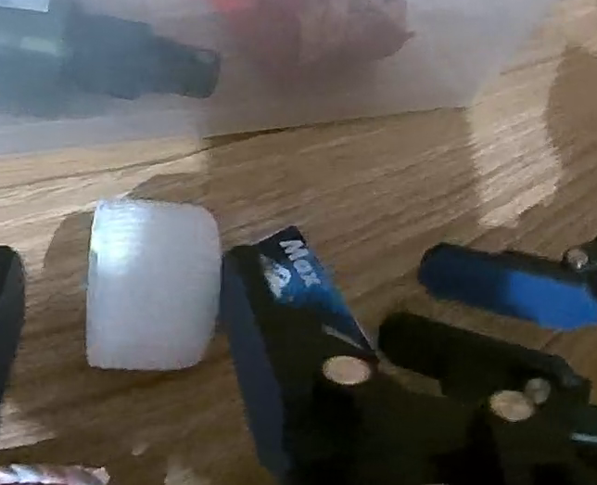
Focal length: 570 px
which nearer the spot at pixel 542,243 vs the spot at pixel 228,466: the spot at pixel 228,466
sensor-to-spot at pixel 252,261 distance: 11.4 centimetres
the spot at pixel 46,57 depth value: 10.9 centimetres
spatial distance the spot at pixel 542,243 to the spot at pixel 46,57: 18.8 centimetres
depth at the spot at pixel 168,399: 13.7 centimetres
